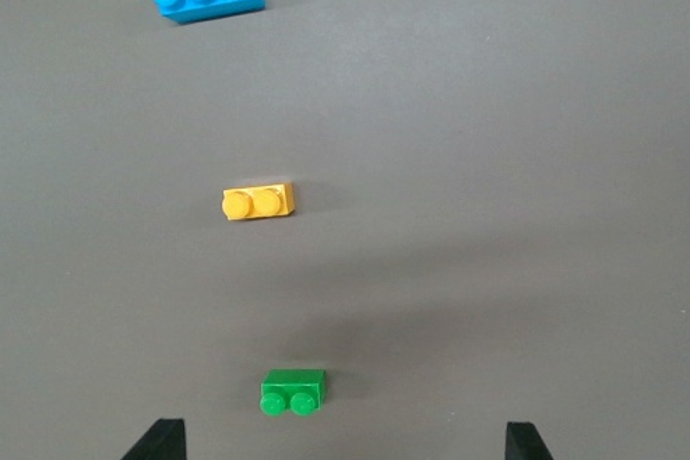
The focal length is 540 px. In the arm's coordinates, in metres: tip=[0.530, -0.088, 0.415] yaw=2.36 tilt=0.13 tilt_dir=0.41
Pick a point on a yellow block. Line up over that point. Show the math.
Yellow block: pixel (264, 200)
Spot straight below the gripper: (391, 205)
Offset right in the image ≈ -0.124 m
Offset up in the image ≈ 0.015 m
Image right, in the arm's axes = (cos(yaw), sin(yaw)) = (cos(2.36), sin(2.36)) = (-0.710, 0.704)
Image up, in the arm's axes = (-sin(yaw), cos(yaw)) = (-0.704, -0.710)
Move = offset right × image right + offset up × image up = -0.124 × (-0.710, 0.704) + 0.015 × (-0.704, -0.710) = (0.077, -0.098) m
Target = tip + move = (0.530, -0.088) + (0.077, -0.098) = (0.607, -0.186) m
Length of the move = √(0.077² + (-0.098)²) = 0.125 m
Lined up already (within 0.02 m)? 0.125 ≥ 0.02, so no
